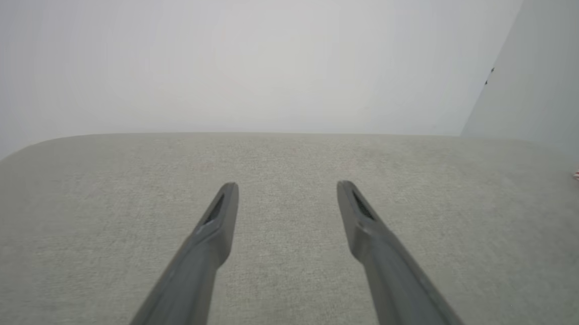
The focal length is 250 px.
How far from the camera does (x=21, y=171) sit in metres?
0.322

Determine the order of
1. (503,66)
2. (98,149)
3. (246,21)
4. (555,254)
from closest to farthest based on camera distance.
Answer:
(555,254), (98,149), (246,21), (503,66)

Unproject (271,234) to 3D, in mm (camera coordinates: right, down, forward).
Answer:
(-17, 69, 246)

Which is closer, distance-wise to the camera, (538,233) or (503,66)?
(538,233)

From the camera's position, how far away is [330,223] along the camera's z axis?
26.2 cm

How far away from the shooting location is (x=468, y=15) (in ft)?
1.859

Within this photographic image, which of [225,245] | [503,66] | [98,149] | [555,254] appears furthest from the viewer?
[503,66]

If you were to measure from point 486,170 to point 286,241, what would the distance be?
13.67 inches

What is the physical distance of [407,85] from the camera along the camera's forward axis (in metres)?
0.643

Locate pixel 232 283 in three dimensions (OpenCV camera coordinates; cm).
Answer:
(-4.6, 9.8, 20.5)

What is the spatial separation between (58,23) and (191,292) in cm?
62.1

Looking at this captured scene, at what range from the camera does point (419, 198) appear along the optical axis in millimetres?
306

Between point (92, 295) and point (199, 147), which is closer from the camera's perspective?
point (92, 295)

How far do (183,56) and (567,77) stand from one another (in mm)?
1080

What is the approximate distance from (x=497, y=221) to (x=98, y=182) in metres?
0.477

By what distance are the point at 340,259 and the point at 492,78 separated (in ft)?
2.497

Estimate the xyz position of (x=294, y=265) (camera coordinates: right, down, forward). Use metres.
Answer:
(0.004, 0.090, 0.221)

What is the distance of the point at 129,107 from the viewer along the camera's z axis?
1.785 ft

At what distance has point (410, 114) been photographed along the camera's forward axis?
693mm

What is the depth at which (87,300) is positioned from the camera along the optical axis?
0.612 ft

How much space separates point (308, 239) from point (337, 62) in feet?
1.521

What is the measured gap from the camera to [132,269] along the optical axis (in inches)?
8.26

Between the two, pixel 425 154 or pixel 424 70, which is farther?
pixel 424 70
